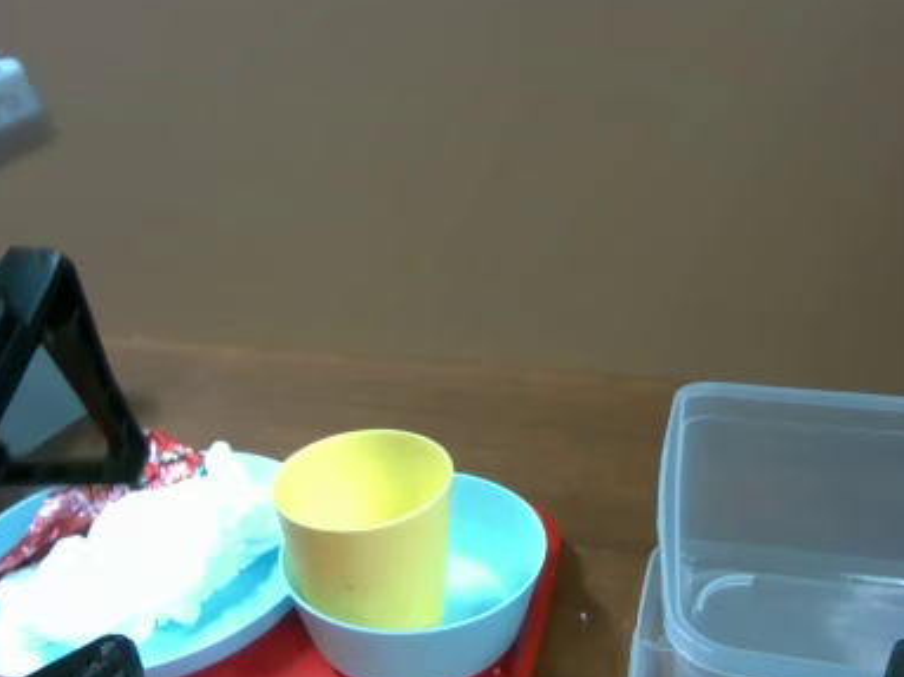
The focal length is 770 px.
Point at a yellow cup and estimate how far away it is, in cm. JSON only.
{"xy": [364, 482], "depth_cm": 35.2}
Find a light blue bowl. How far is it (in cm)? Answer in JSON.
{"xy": [421, 659], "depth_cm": 30.9}
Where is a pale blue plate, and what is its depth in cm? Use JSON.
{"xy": [249, 605], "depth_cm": 36.8}
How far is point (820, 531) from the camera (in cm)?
38.4
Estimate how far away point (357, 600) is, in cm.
30.4
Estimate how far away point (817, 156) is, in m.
0.534
